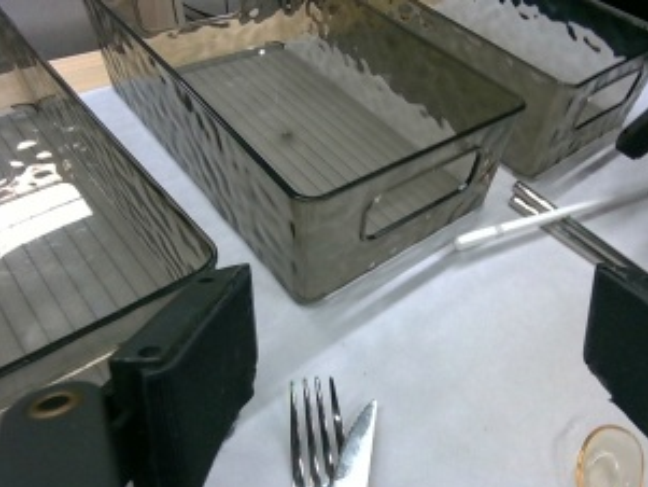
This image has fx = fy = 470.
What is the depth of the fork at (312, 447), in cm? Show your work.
Actual span ≈ 2.1 cm
Edge pixels: (291, 447), (341, 447)
Span in pixels = 341 − 291 = 50 px
Depth = focal length × actual span / span in pixels = 470 × 2.1 / 50 = 19.7 cm
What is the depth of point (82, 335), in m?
0.138
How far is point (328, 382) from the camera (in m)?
0.219
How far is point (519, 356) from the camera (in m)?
0.242
